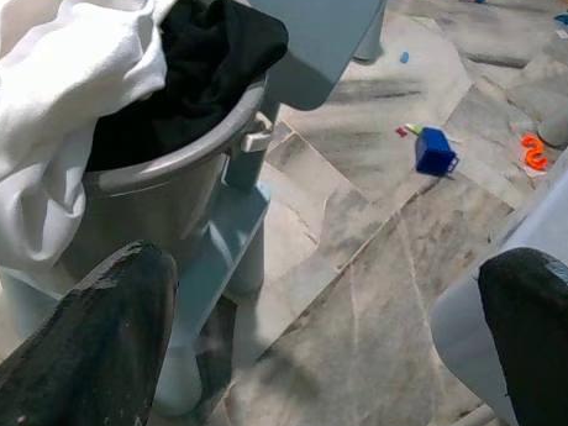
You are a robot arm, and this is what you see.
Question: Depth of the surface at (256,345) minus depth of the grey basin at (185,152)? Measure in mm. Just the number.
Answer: 556

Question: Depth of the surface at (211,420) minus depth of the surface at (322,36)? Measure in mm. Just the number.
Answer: 306

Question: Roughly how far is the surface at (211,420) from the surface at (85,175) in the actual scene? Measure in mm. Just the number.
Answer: 620

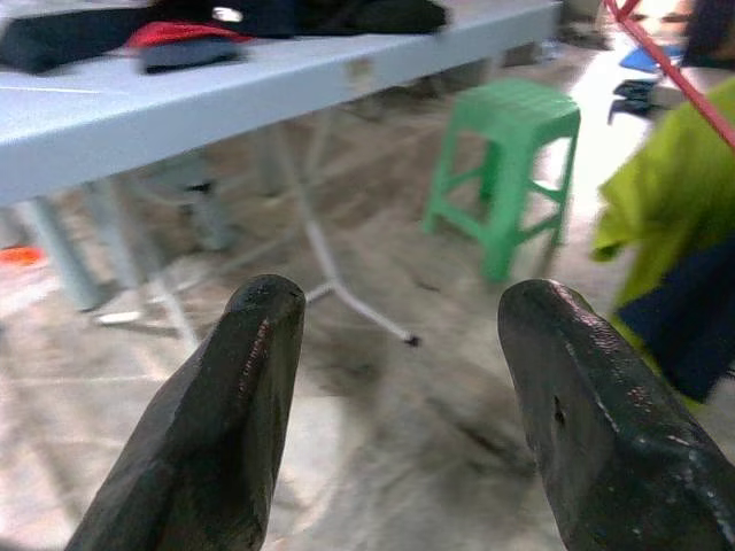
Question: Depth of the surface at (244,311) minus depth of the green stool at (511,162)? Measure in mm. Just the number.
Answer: -998

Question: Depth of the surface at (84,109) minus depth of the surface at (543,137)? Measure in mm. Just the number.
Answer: -738

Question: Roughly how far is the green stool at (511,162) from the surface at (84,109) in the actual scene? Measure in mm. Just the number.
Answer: 935

